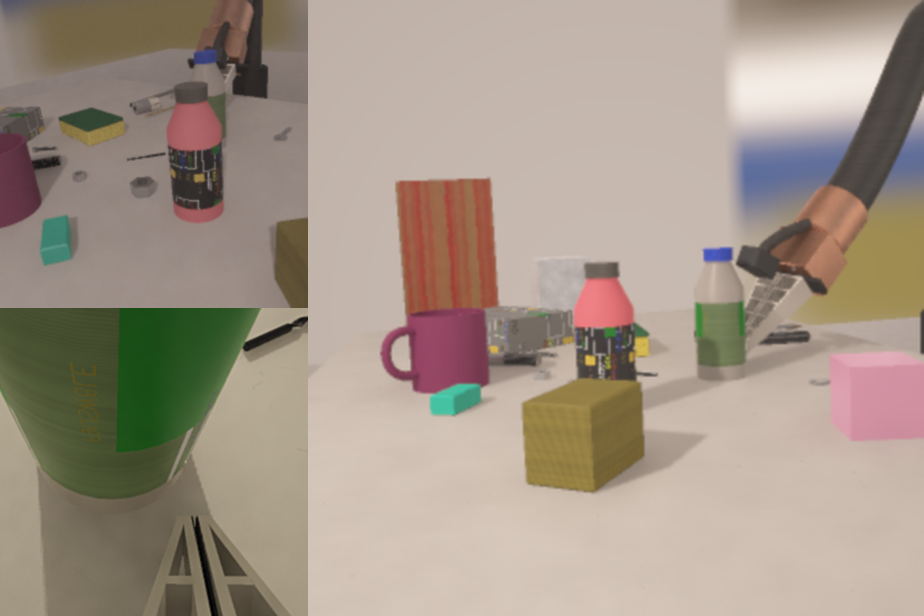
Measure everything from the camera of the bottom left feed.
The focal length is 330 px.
Input: Could you tell me the side and height adjustment to line the gripper up with the drill bit at (x=287, y=327)? Reply in plain English.
Output: 43 millimetres right and 57 millimetres up should do it.
Input: Work out how far the drill bit at (x=287, y=327) is from the camera's viewpoint. Reply in plain English.
Output: Around 141 millimetres.
